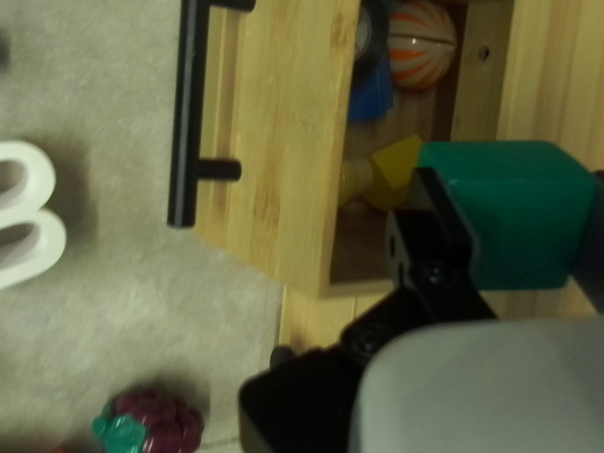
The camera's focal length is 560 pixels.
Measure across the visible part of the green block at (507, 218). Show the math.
Real span ≈ 4.4 cm
Edge pixels: (506, 142), (508, 290)
Span in the image = √((508 - 506)² + (290 - 142)²) = 148 px
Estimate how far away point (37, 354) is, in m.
0.310
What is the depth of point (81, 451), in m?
0.332
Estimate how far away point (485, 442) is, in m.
0.066
